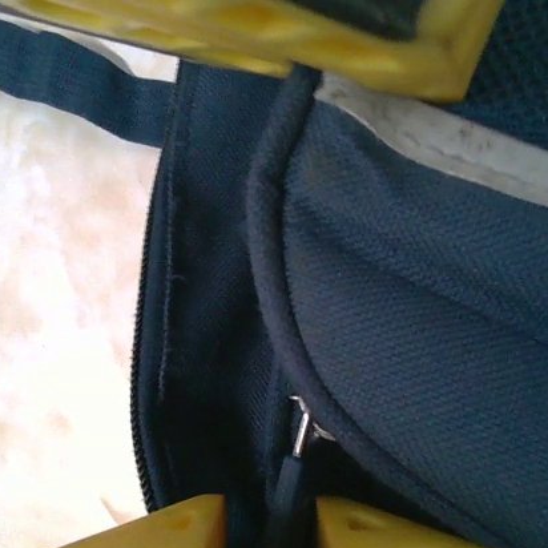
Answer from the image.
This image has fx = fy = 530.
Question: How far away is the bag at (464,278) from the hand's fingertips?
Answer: roughly 2.1 inches

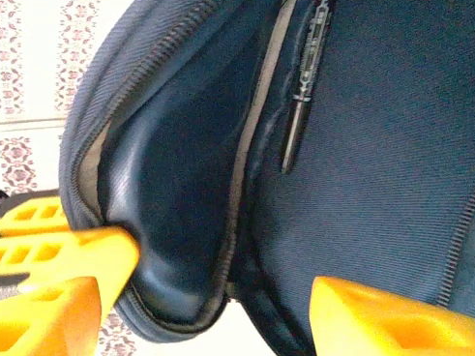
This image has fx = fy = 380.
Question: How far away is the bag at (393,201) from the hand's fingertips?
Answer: roughly 4.5 inches

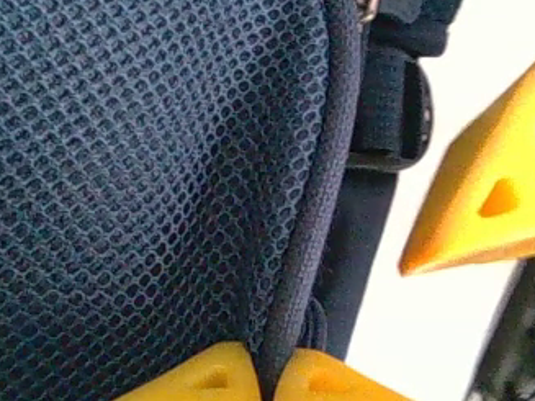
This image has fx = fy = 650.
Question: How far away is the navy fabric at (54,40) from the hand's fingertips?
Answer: roughly 2.3 inches

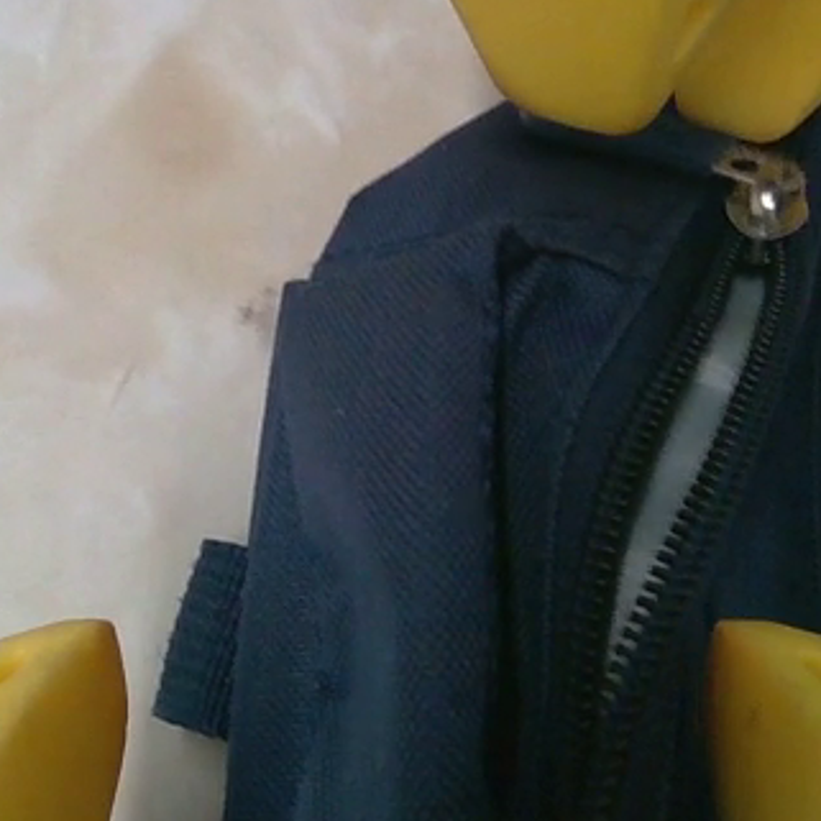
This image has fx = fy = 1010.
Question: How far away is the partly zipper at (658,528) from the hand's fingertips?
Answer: roughly 1.2 inches

